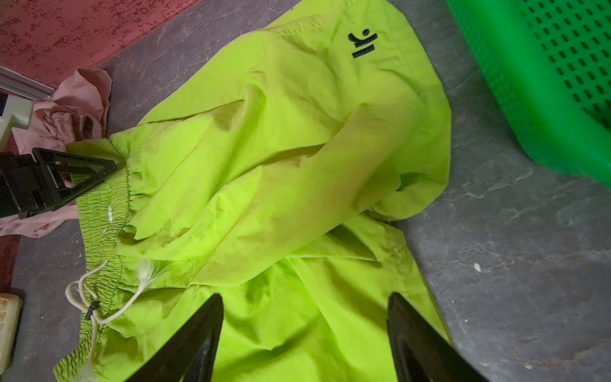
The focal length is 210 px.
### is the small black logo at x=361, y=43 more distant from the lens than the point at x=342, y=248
yep

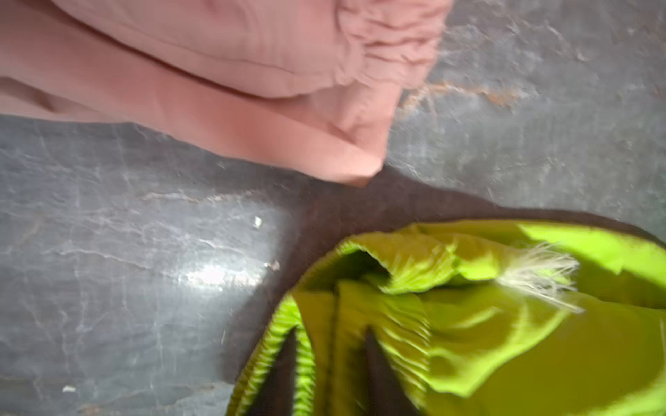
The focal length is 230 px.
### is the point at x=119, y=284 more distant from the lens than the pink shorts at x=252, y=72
yep

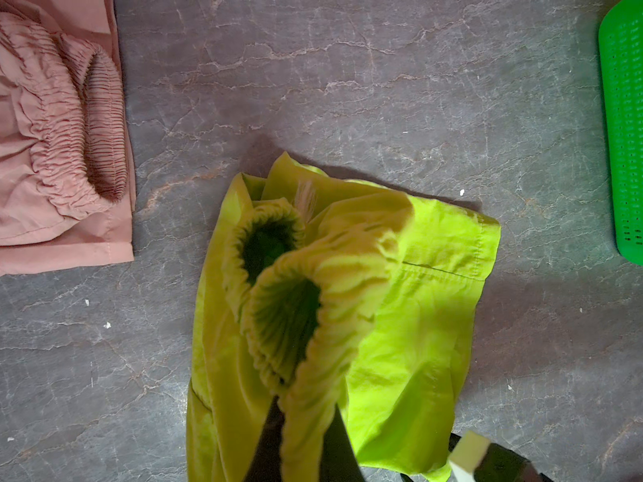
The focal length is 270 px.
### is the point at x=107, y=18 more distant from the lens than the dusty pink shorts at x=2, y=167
yep

